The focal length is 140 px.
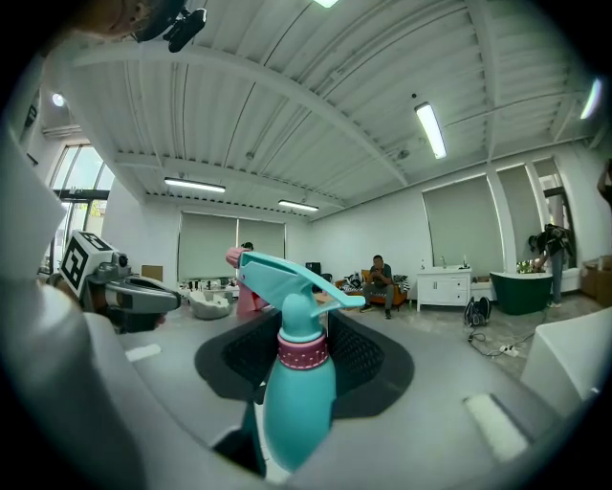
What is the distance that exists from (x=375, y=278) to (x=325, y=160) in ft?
8.29

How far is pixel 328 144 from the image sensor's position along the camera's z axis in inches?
81.18

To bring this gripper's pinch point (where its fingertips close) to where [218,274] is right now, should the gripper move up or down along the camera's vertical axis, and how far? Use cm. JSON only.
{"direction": "down", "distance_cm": 96.2}

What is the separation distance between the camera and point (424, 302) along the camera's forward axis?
7.197 feet

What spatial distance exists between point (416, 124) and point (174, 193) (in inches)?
216.60

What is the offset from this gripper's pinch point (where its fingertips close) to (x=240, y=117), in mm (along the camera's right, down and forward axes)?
(-835, -1650, 1315)

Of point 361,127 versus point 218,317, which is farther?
point 218,317

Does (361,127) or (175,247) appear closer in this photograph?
(361,127)

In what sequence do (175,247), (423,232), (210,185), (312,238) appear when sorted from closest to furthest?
(210,185) < (423,232) < (175,247) < (312,238)

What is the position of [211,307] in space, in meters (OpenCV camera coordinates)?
(-1.871, 1.313, 2.428)

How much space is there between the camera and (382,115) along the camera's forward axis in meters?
1.41

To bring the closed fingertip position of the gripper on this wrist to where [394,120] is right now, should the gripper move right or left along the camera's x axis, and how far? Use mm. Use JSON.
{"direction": "right", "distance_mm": 1220}

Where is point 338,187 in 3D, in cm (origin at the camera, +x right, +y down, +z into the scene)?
(81.4, -139.1, 351.5)

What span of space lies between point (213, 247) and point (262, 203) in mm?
2080

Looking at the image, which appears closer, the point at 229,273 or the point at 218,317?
the point at 218,317

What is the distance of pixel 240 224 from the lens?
4.60 meters

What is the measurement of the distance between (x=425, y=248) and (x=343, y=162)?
260.0cm

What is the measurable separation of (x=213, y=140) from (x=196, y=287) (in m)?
3.81

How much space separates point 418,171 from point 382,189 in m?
1.00

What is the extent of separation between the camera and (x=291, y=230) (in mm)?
5475

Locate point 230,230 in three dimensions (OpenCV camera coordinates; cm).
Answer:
(-246.5, -37.4, 442.5)

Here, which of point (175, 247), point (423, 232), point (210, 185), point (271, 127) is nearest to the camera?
point (271, 127)

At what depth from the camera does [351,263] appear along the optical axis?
427.5cm

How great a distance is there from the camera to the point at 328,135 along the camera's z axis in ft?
6.12

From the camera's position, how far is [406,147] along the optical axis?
1.58 m

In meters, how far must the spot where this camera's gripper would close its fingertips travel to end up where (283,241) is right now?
5.35

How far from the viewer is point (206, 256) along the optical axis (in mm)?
3891
